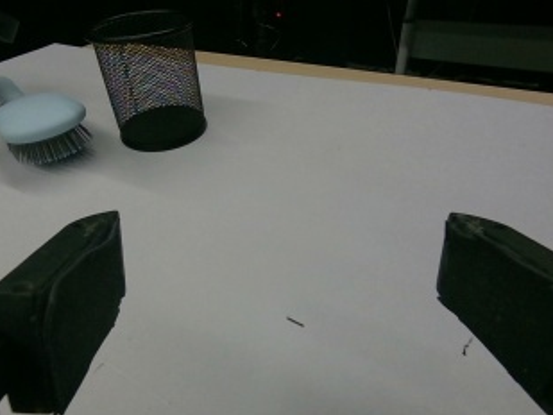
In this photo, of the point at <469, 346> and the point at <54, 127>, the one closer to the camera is the point at <469, 346>.
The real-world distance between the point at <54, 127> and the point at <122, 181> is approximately 6.9 cm.
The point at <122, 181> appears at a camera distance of 30.5 cm.
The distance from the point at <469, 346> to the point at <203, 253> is 15.1 cm.
